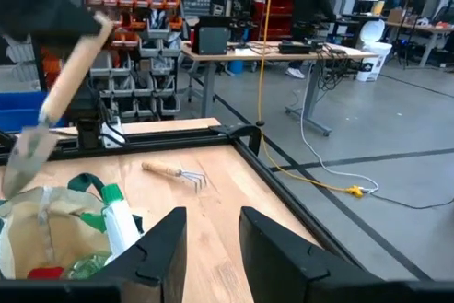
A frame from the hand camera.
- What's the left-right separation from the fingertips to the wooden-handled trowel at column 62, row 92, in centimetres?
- Left: 11.0 cm
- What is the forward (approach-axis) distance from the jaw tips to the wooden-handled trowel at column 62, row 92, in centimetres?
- 15.3 cm
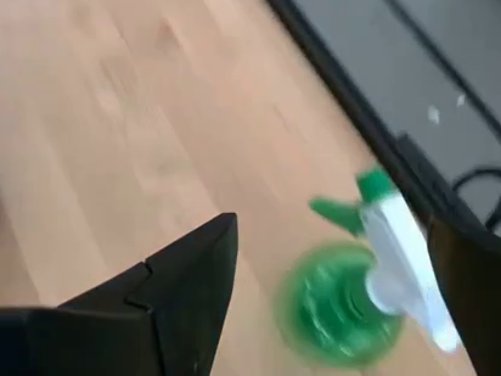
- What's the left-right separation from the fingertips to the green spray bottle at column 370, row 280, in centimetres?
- Right: 3.3 cm
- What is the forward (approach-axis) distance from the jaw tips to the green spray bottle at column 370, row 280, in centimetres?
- 8.7 cm
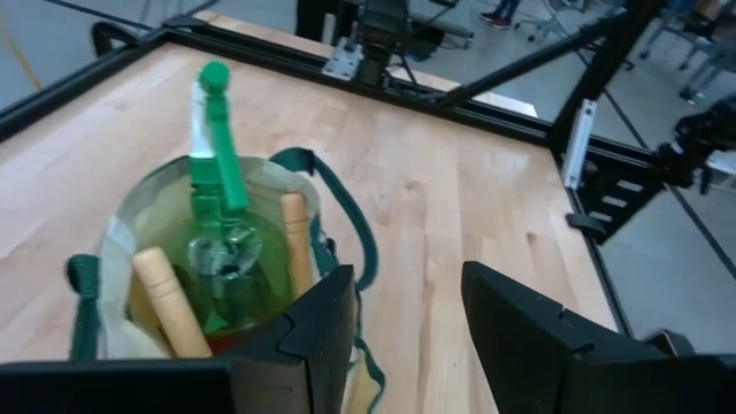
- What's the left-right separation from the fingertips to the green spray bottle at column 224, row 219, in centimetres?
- Left: 10.5 cm
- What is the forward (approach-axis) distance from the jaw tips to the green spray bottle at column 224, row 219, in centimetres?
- 12.7 cm
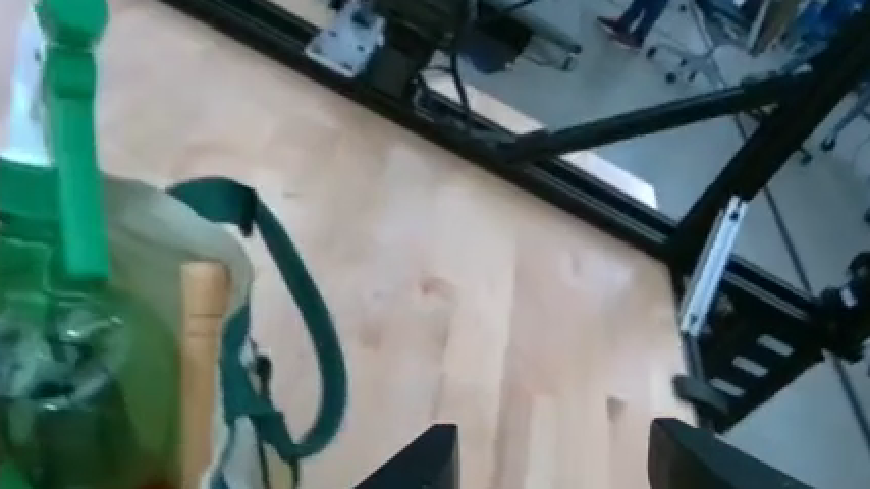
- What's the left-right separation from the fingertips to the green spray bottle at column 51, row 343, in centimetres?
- Left: 15.5 cm
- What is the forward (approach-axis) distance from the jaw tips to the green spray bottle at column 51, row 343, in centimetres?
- 10.4 cm
